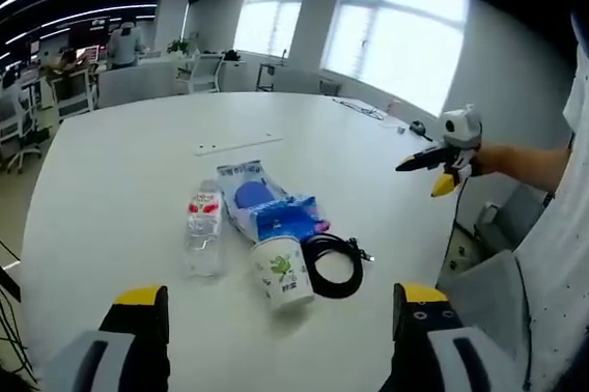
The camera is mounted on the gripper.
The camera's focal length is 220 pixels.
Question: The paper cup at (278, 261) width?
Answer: 59 millimetres

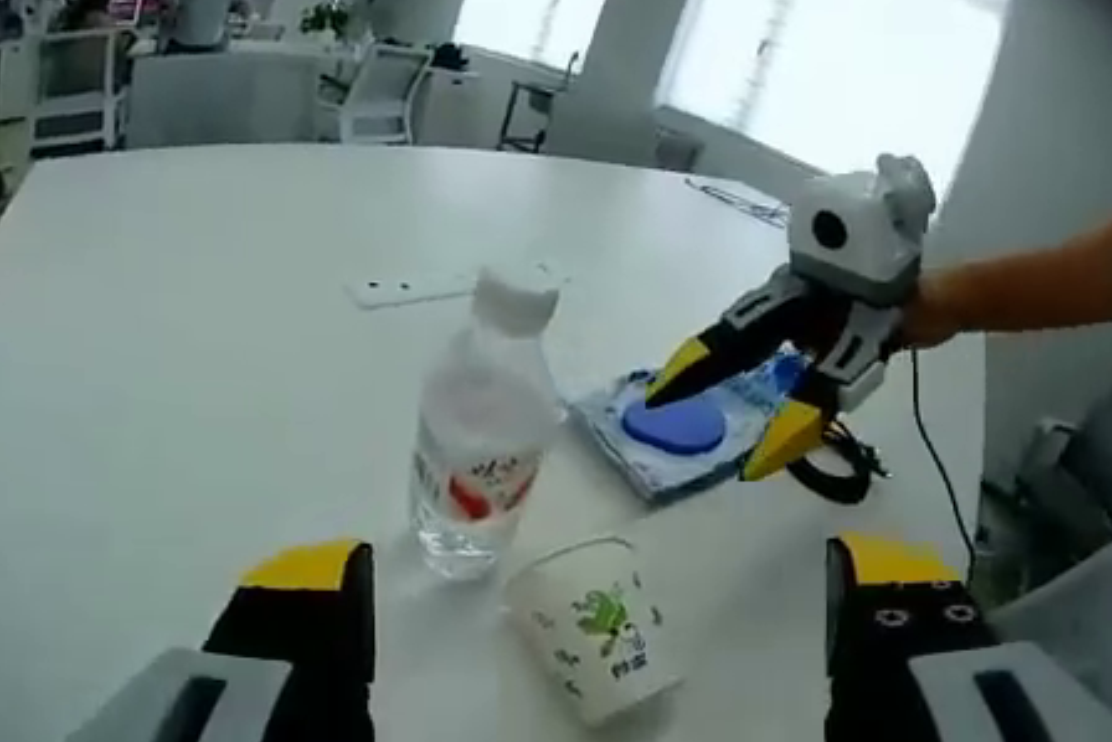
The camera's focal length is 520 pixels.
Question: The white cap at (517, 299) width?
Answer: 32 millimetres

